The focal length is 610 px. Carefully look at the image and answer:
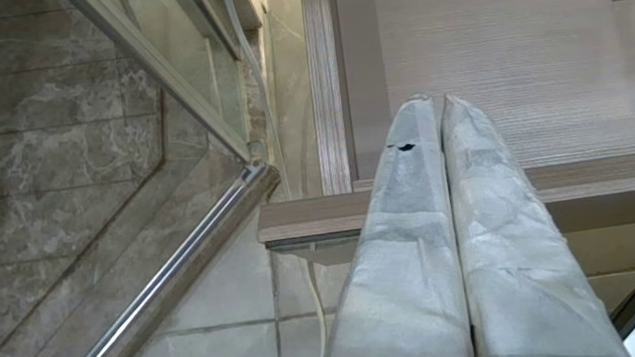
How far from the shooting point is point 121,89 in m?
0.759

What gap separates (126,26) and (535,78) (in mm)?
304

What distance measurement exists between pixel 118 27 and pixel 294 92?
403 millimetres

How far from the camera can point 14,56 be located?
77.6 centimetres

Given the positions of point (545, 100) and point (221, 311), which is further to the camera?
point (221, 311)

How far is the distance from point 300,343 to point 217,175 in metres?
0.212

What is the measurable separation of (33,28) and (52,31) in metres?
0.023

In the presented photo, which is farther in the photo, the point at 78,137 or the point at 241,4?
the point at 78,137

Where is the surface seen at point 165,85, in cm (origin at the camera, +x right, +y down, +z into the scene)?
(-11.1, -6.8, 45.1)

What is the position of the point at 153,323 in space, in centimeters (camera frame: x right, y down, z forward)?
(-17.8, 15.8, 69.0)

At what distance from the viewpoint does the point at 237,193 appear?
27.32 inches

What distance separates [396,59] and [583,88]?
0.152 meters

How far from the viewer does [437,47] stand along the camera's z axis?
0.481 metres

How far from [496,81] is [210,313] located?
0.419m

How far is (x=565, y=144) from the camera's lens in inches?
17.92

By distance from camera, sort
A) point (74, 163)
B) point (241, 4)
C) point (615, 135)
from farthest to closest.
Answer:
1. point (74, 163)
2. point (241, 4)
3. point (615, 135)

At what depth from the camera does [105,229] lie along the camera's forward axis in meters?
0.712

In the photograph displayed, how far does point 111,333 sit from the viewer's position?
670 millimetres

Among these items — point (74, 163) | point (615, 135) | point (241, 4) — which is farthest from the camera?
point (74, 163)

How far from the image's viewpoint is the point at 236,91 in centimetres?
70.6

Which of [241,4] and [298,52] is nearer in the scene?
[241,4]

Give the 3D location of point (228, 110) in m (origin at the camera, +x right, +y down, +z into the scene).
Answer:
(-0.095, -0.072, 0.648)

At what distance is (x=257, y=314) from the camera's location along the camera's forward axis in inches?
27.57
